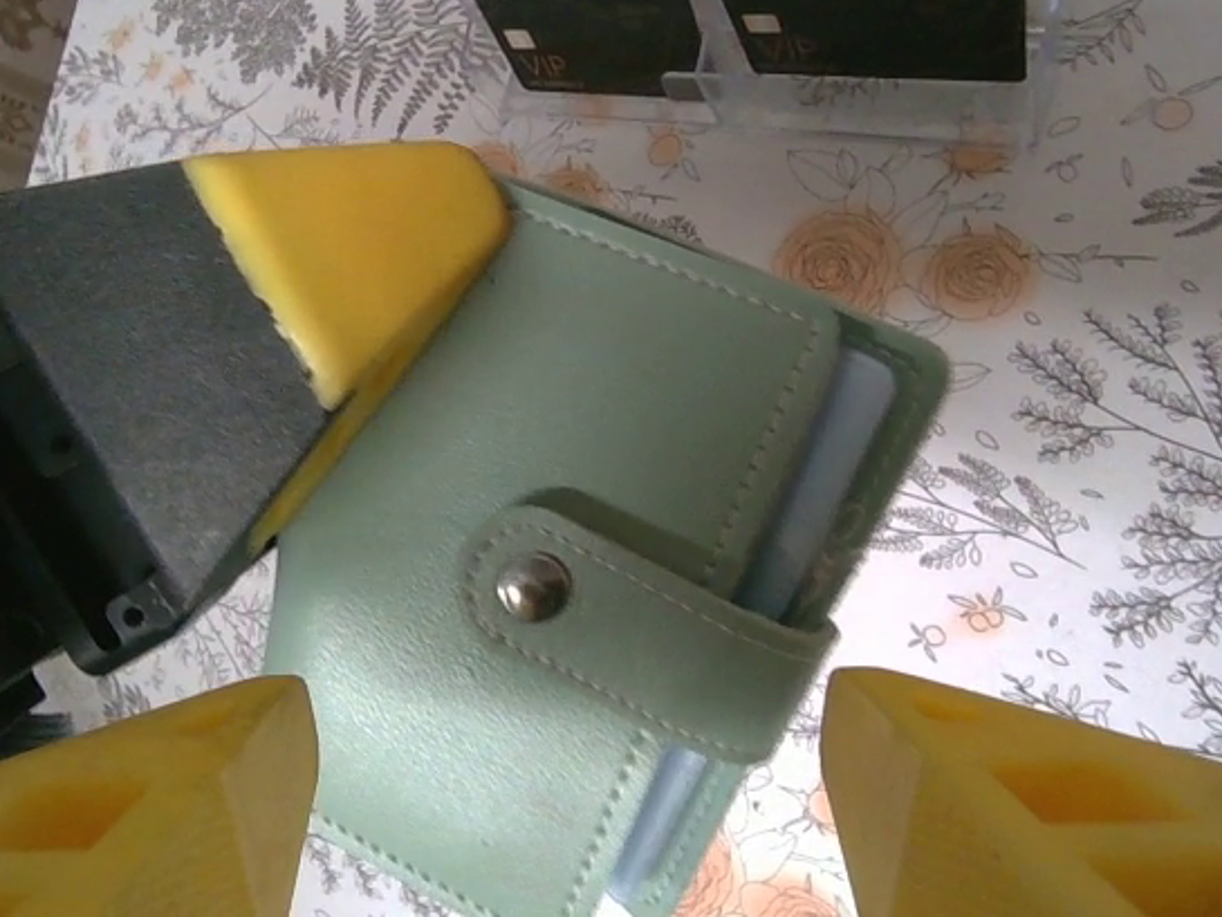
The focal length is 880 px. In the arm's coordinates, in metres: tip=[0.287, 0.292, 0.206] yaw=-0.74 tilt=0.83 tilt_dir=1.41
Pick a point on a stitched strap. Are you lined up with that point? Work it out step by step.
Stitched strap: pixel (702, 671)
Going straight down, the gripper lands at: (682, 681)
Gap right in the picture ≈ 0.003 m
Gap up in the picture ≈ 0.001 m
Picture right, in the arm's axes = (cos(yaw), sin(yaw)) = (cos(-0.74), sin(-0.74)) = (0.738, -0.674)
Picture up, in the arm's axes = (-sin(yaw), cos(yaw)) = (0.674, 0.738)
Move = gap right × picture right + gap up × picture up = 0.003 × (0.738, -0.674) + 0.001 × (0.674, 0.738) = (0.003, -0.001) m
Goal = tip + move = (0.287, 0.292) + (0.003, -0.001) = (0.290, 0.291) m
Distance to move = √(0.003² + (-0.001)²) = 0.003 m
Lined up (within 0.02 m)? 0.003 < 0.02, so yes
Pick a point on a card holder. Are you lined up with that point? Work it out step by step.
Card holder: pixel (510, 624)
Going straight down, the gripper lands at: (682, 681)
Gap right in the picture ≈ -0.023 m
Gap up in the picture ≈ 0.007 m
Picture right, in the arm's axes = (cos(yaw), sin(yaw)) = (cos(-0.74), sin(-0.74)) = (0.738, -0.674)
Picture up, in the arm's axes = (-sin(yaw), cos(yaw)) = (0.674, 0.738)
Move = gap right × picture right + gap up × picture up = -0.023 × (0.738, -0.674) + 0.007 × (0.674, 0.738) = (-0.012, 0.021) m
Goal = tip + move = (0.287, 0.292) + (-0.012, 0.021) = (0.275, 0.313) m
Distance to move = √((-0.012)² + 0.021²) = 0.024 m
Lined up (within 0.02 m)? 0.024 ≥ 0.02, so no
